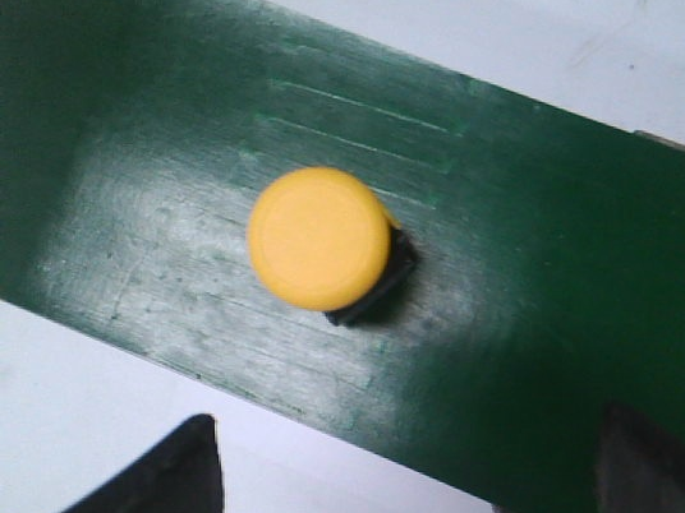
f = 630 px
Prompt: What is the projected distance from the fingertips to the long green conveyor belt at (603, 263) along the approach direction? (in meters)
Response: 0.123 m

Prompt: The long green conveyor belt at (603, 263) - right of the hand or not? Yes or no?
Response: yes

